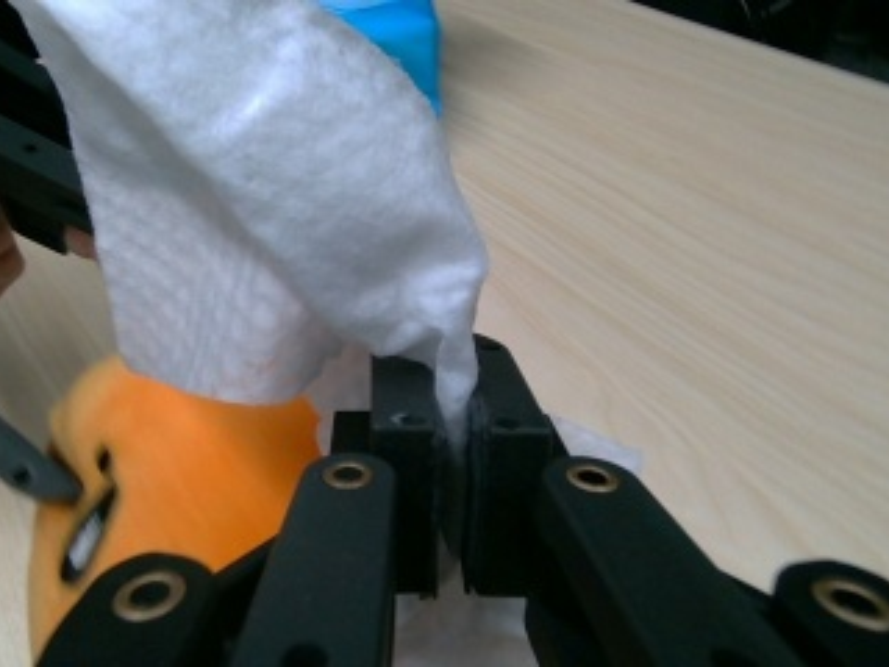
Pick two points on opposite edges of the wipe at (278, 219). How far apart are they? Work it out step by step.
Actual span ~ 5.8 cm
Edge pixels: (93, 219), (470, 219)
Span in the image = 470 - 93 = 377 px
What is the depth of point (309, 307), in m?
0.090
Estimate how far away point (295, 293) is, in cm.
9.0
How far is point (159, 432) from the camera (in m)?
0.124
